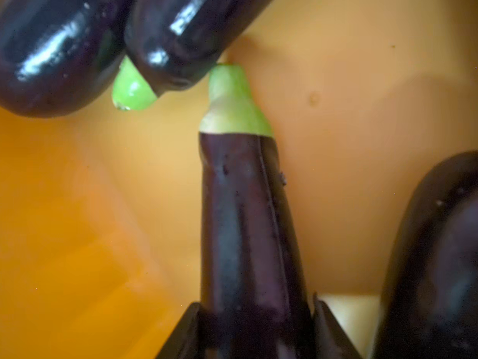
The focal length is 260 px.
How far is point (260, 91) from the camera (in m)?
0.106
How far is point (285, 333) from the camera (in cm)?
7.3
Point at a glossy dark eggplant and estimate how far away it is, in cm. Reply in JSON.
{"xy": [45, 37], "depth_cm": 8.9}
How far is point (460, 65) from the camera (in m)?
0.088
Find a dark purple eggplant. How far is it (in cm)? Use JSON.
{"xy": [256, 327], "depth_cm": 7.4}
